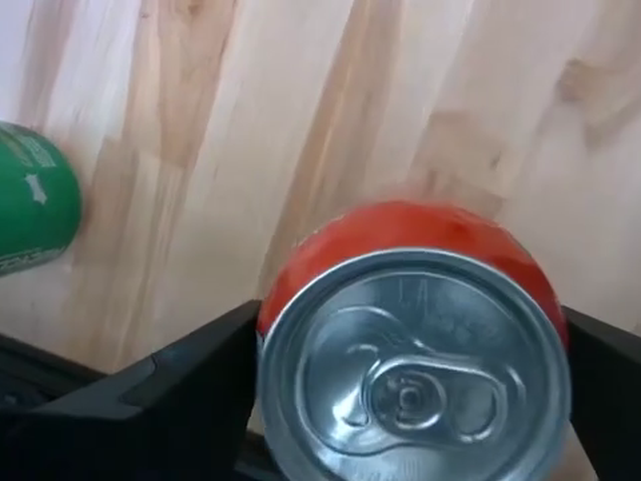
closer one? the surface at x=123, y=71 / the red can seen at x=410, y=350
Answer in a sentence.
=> The red can seen at x=410, y=350 is closer to the camera.
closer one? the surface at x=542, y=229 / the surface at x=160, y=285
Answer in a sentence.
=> The surface at x=542, y=229 is closer to the camera.
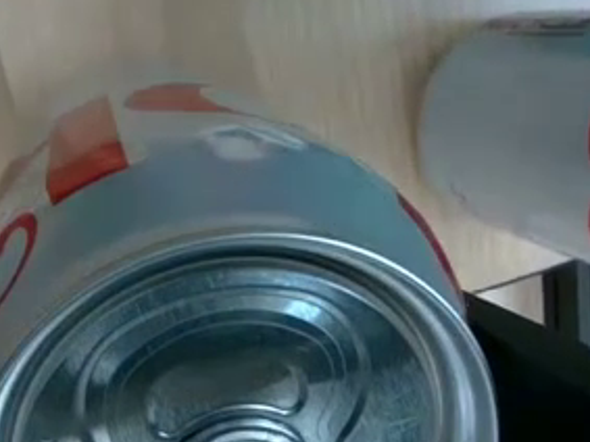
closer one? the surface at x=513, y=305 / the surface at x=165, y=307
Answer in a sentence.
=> The surface at x=165, y=307 is closer to the camera.
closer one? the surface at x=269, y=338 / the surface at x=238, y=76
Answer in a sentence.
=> The surface at x=269, y=338 is closer to the camera.
